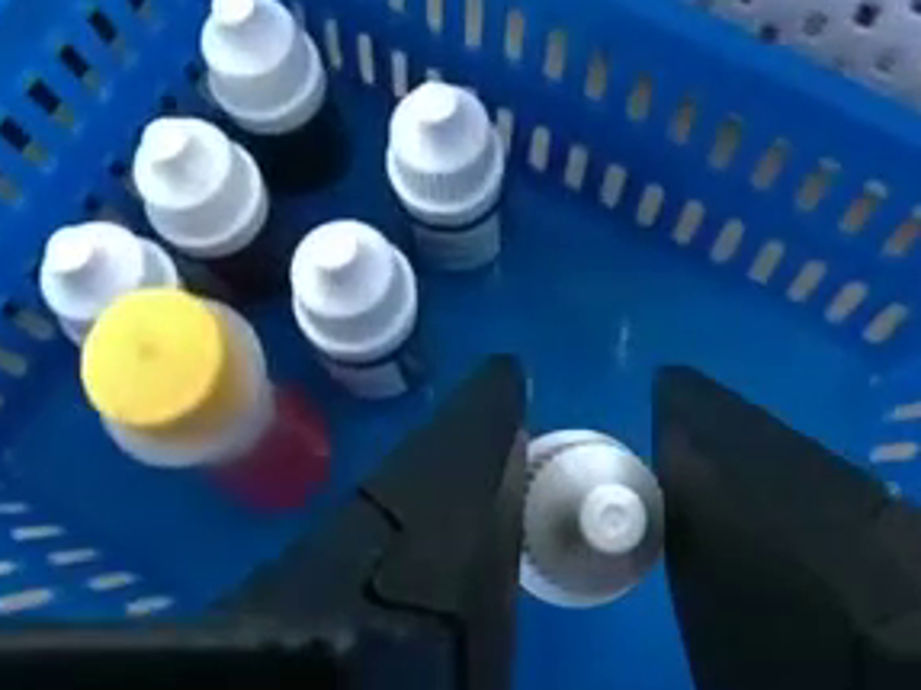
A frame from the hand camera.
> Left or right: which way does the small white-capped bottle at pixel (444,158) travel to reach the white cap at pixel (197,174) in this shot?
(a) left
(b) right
(a) left
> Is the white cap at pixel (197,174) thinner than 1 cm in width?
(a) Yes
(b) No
(b) No
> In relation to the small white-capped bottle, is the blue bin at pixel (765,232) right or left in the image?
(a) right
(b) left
(a) right
